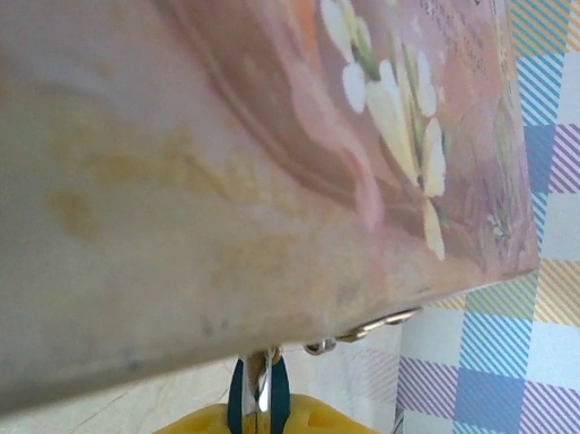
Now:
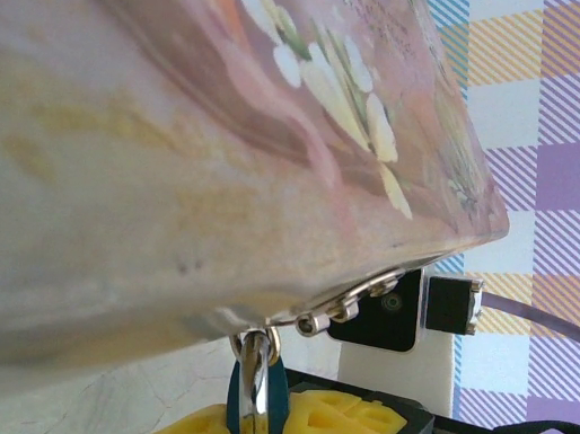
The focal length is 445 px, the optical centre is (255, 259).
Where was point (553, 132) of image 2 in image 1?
out of view
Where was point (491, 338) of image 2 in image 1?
[566, 331]
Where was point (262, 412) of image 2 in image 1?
moved
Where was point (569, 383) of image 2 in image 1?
out of view
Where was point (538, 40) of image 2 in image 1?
out of view
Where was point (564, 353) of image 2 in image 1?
out of view
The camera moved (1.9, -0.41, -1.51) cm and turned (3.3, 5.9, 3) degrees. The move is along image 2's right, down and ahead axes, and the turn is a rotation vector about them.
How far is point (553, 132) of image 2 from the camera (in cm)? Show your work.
In image 1: out of view, so can't triangulate
Estimated depth: about 58.2 cm
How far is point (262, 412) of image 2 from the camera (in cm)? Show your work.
In image 1: it moved, so can't triangulate
Estimated depth: about 7.8 cm
